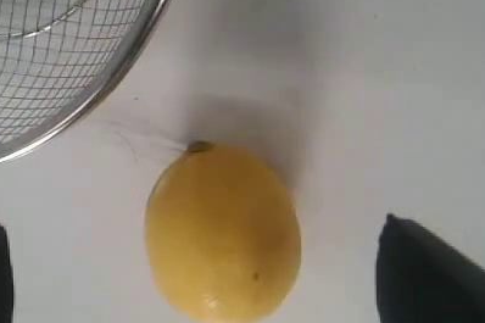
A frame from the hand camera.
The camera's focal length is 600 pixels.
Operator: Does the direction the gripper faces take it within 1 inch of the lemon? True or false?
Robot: False
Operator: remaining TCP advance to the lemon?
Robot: Roughly 3.0 inches.
